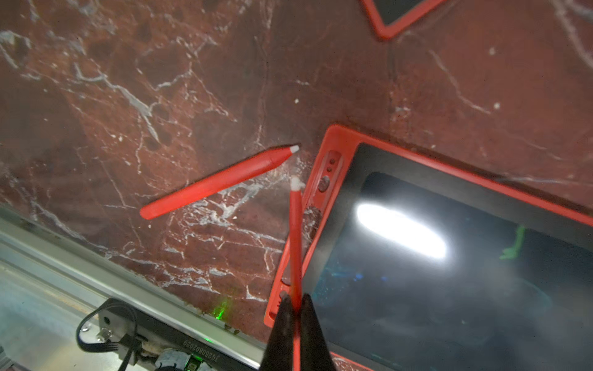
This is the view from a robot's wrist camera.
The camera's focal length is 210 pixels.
What's the z-distance of the spot at (167, 172) from the camera?
1: 1.5cm 2: 6.1cm 3: 3.0cm 4: 12.3cm
-> 4
depth of the spot at (451, 357)
1: 12.9cm 2: 28.4cm
-> 1
Which has the lower depth value, the spot at (250, 254) or the spot at (227, 337)?
1: the spot at (227, 337) 2: the spot at (250, 254)
-> 2
Identify the one closer to the camera: the spot at (399, 127) or the spot at (416, 269).
1: the spot at (399, 127) 2: the spot at (416, 269)
-> 1
Tell me if the writing tablet near (417, 305) is farther away than the spot at (339, 91).
1: Yes 2: No
-> 1
How far do you reckon the spot at (339, 91) is from the writing tablet near (417, 305)?
1: 19.0cm 2: 11.8cm 3: 30.5cm
-> 2
Say how far the spot at (227, 337) is from the spot at (451, 357).
1: 17.0cm 2: 7.8cm
-> 1
How far is it from the spot at (250, 254) over to the spot at (167, 172)?
1: 12.9cm 2: 24.0cm 3: 3.7cm 4: 6.9cm
-> 4
